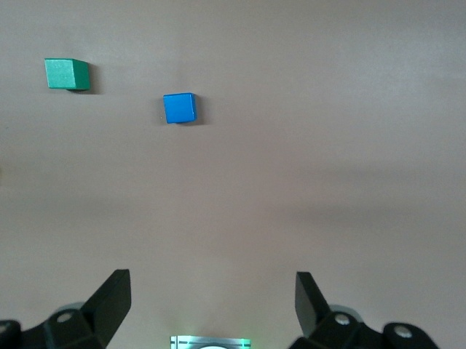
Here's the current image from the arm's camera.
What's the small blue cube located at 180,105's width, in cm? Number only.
5.2

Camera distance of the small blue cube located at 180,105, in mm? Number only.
494

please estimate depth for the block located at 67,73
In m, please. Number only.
0.478

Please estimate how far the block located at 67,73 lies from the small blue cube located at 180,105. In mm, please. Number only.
199

